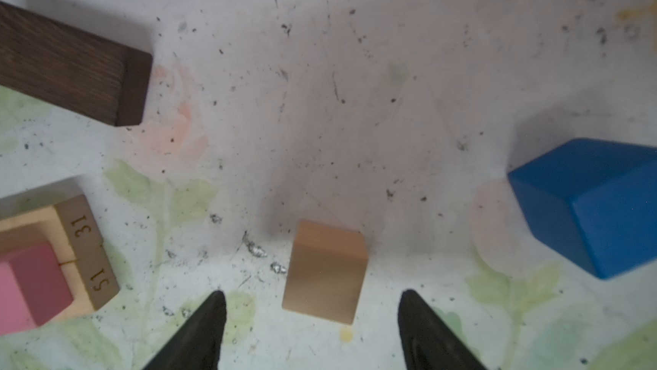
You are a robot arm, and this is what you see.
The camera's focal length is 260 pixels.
Operator: Does the extended centerline of the gripper come within 1.6 in of the dark blue cube seen at (599, 194)? Return JSON.
Robot: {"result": false}
Operator: Where is the dark brown bar seen at (42, 57) vertically relative to where my hand is pointing, in the wrist camera image (inches)? Roughly is fine. Return JSON. Count up as positive.
Robot: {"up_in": 3}
Operator: Would you say the pink bar seen at (12, 289) is less than 2.6 in from the gripper's fingertips? Return JSON.
Robot: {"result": false}
